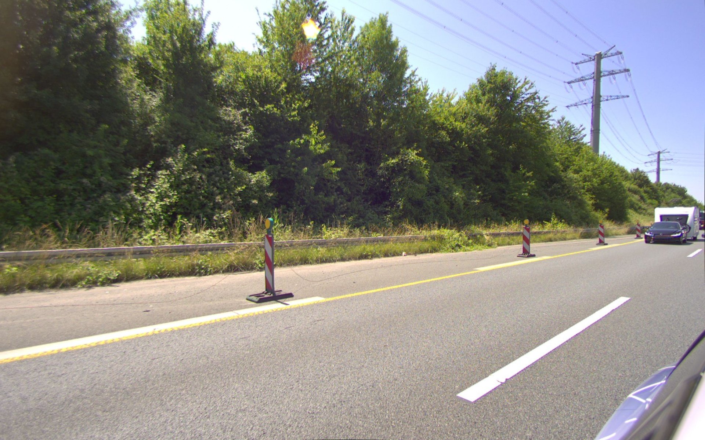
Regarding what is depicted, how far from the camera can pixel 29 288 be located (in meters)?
7.72

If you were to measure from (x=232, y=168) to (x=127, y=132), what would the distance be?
14.8 feet

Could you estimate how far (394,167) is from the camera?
21246 mm

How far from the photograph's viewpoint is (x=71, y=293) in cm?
733

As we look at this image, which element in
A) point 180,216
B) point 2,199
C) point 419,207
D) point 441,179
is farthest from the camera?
point 441,179

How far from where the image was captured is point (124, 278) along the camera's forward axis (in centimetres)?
882

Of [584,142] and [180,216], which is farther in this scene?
[584,142]

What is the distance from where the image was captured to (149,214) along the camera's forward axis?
1160 centimetres

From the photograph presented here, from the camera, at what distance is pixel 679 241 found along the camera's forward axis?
2268cm

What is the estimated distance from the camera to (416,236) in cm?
1653

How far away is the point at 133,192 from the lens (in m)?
12.9

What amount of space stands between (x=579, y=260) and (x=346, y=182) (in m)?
11.4

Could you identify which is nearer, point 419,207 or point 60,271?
point 60,271

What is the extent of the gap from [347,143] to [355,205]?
5.83 m

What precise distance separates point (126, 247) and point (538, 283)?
427 inches

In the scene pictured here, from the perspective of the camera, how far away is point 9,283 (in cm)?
756

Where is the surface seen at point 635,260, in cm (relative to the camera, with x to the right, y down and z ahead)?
(1031, 155, 1308)

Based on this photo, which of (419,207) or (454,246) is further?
(419,207)

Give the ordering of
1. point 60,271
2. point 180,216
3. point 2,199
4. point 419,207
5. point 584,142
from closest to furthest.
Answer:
point 60,271, point 2,199, point 180,216, point 419,207, point 584,142

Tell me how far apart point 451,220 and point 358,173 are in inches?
257

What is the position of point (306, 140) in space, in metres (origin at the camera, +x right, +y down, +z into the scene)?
(-2.13, -3.75, 18.77)

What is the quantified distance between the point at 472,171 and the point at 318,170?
18.1 meters

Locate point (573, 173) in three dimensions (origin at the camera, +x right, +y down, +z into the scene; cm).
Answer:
(2512, -450, 4049)
